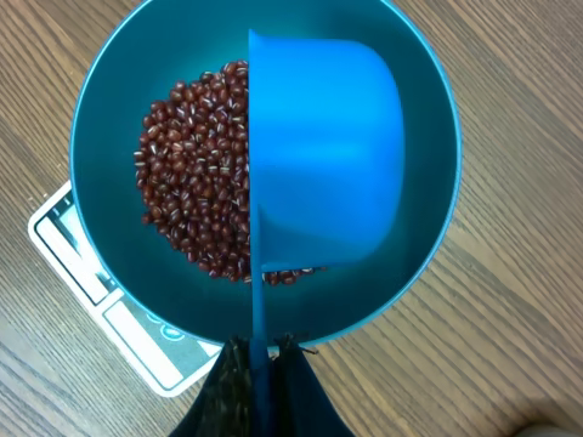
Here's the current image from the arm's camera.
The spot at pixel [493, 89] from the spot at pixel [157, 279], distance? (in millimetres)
~249 mm
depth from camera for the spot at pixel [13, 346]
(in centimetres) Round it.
~27 cm
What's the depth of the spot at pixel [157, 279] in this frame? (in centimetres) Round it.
~19 cm
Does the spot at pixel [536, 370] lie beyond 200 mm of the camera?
Yes
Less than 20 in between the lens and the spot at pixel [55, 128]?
Yes
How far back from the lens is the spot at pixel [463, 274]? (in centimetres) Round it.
~27 cm
